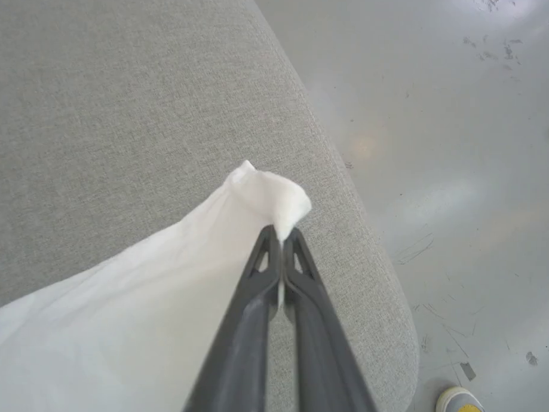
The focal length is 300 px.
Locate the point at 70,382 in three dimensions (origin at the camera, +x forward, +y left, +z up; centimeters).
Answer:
(16.1, 11.7, -10.1)

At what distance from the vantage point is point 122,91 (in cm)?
22.3

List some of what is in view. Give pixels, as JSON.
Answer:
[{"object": "cuff", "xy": [269, 192]}]

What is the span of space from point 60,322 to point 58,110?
0.15 metres

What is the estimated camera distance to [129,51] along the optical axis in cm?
23.4

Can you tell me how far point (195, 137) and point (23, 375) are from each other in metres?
0.18

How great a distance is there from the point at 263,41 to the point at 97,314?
10.22 inches

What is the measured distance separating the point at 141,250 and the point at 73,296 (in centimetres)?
4.7

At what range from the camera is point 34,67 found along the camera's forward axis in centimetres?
21.1

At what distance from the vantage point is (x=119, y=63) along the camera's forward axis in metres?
0.23

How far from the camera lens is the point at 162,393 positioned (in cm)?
17.4

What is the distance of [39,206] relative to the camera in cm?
18.9

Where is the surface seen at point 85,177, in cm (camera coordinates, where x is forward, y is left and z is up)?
(20.1, 13.3, 2.0)

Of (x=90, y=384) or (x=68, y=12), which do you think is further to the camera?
(x=68, y=12)

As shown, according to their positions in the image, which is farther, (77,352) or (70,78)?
(70,78)

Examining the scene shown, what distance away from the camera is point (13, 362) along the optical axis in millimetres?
153

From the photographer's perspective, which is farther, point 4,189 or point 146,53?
point 146,53

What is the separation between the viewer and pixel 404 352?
22.9cm
